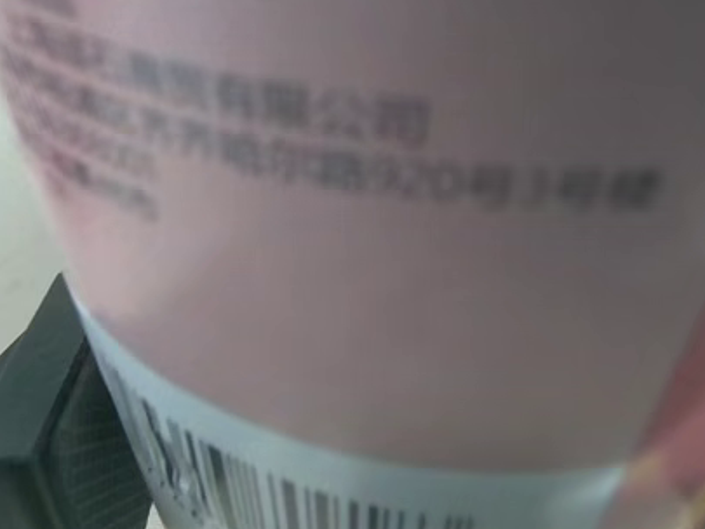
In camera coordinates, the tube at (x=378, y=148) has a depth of 0.039 m.
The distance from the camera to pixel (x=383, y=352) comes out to 0.048 m.
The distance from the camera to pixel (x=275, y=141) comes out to 0.040 m.
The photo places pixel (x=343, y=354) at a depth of 0.049 m.
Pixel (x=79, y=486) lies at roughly 0.062 m from the camera.
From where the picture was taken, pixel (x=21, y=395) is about 0.061 m away.
